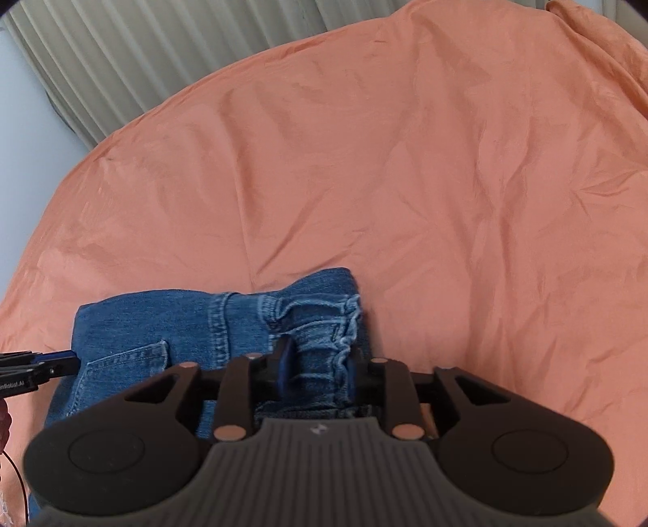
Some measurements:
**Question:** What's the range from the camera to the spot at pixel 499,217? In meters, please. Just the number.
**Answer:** 0.181

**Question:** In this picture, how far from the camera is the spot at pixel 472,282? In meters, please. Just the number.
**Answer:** 0.169

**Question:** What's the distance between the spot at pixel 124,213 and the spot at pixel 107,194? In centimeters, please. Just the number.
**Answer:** 13.7

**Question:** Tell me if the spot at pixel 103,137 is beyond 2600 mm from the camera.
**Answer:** no

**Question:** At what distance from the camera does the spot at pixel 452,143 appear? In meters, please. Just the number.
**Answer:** 0.225

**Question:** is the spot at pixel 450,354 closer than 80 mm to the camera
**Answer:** no

